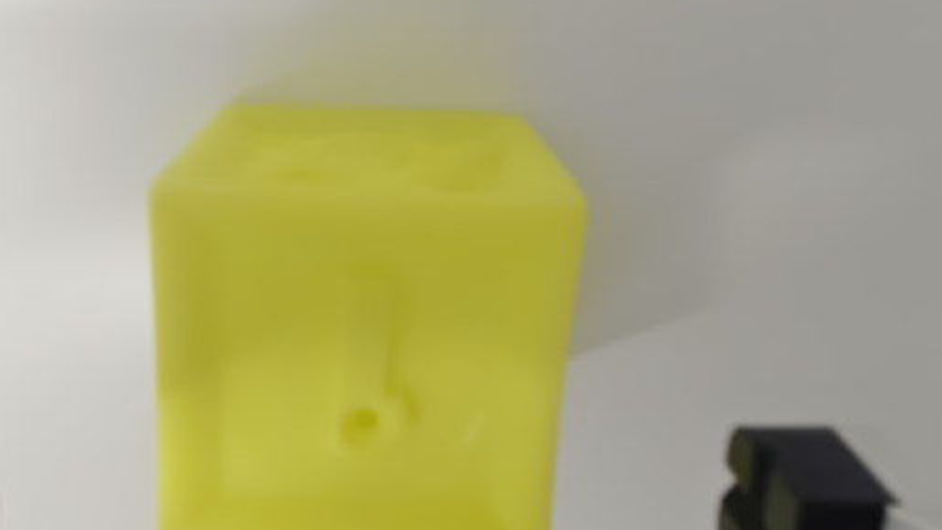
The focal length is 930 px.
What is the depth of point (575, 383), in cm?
18.0
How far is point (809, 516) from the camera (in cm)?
9.0
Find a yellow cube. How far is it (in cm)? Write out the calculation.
Pixel: (364, 268)
Endpoints: (158, 327), (565, 344)
Apparent size = √((565 - 158)² + (344 - 327)²) = 407 px
Actual size ≈ 5.2 cm
Depth = focal length · actual size / apparent size = 930 · 5.2 / 407 = 11.9 cm
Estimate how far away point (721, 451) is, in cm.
18.3
